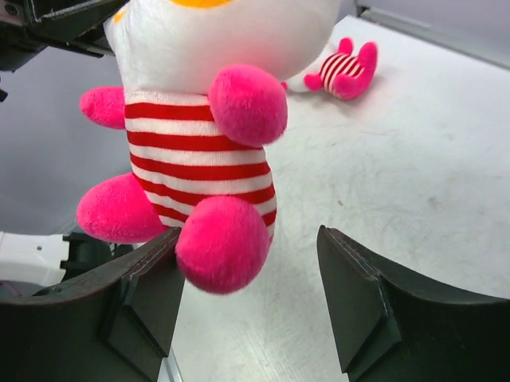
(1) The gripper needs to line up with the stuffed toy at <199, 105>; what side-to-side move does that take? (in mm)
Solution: Left 19 millimeters
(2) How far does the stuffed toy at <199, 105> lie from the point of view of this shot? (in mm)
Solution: 128 millimeters
